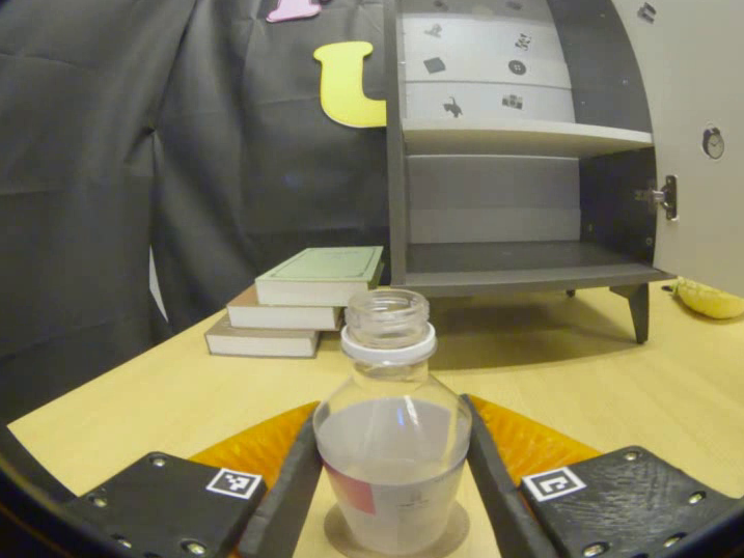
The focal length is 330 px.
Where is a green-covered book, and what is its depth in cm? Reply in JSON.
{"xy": [326, 274], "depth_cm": 50.8}
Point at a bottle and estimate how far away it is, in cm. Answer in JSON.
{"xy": [390, 419], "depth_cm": 10.3}
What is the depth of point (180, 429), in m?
0.25
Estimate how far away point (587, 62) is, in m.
0.49
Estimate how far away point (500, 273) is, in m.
0.40
